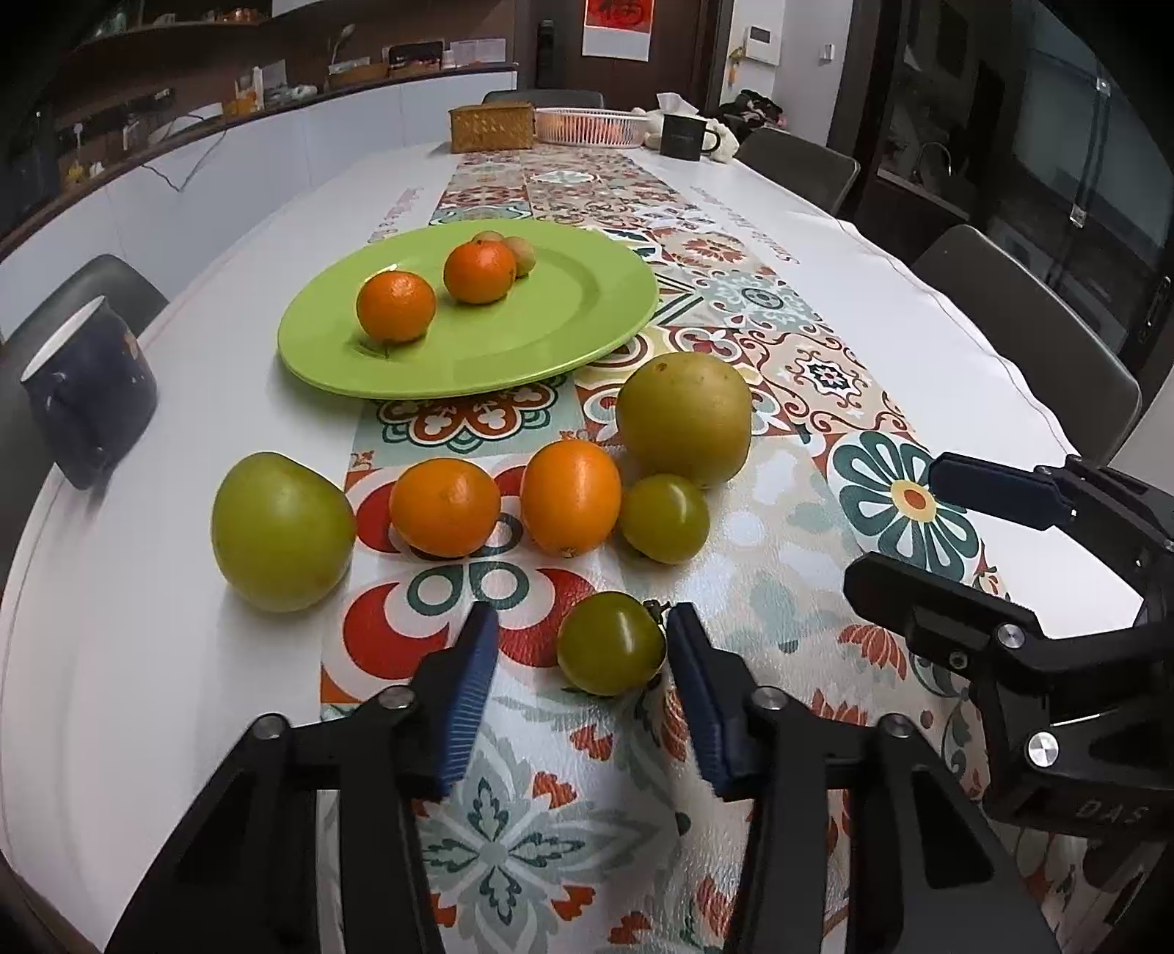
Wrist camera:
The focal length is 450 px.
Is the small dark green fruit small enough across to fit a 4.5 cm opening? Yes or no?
yes

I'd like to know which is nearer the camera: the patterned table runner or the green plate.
the patterned table runner

